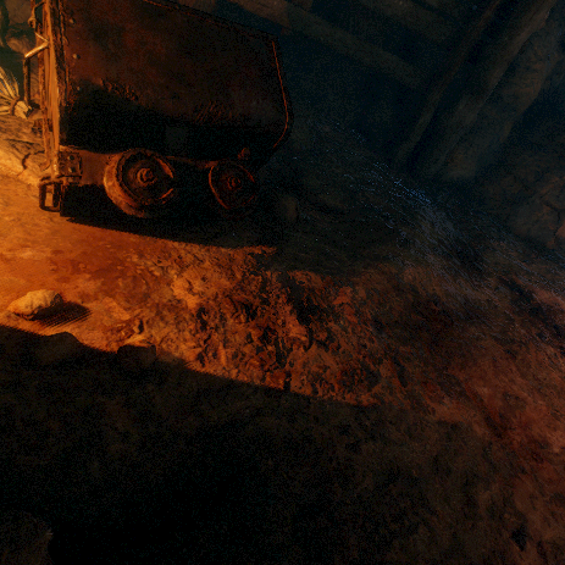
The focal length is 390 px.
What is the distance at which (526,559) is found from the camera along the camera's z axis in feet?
6.80

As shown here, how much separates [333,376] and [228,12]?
18.4ft

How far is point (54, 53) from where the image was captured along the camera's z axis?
2052mm

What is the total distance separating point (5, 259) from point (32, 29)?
336cm

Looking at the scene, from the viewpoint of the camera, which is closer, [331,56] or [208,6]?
[208,6]

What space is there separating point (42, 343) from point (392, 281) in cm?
260

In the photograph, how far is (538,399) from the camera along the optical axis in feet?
10.0

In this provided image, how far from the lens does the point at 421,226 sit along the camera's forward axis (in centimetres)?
427

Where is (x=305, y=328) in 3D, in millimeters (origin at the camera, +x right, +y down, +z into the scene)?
(165, 322, 2701)

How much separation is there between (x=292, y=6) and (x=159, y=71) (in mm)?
3005

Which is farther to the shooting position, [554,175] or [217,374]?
[554,175]

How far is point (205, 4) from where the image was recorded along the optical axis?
14.4 ft

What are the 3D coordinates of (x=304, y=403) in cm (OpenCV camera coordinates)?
(13, 70, 227)

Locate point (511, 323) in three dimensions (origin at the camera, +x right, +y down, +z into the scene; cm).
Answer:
(222, 40, 372)

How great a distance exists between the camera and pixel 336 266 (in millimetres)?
3259

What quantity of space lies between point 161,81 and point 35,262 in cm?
130

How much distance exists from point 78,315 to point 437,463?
223cm

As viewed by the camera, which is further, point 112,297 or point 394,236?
point 394,236

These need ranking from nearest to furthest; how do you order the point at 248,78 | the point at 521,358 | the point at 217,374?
the point at 217,374 → the point at 248,78 → the point at 521,358

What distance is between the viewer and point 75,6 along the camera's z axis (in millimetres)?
2167

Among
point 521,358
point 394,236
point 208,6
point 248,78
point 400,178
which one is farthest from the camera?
point 400,178

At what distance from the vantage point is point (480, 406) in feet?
9.08

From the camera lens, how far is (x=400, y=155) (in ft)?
17.4
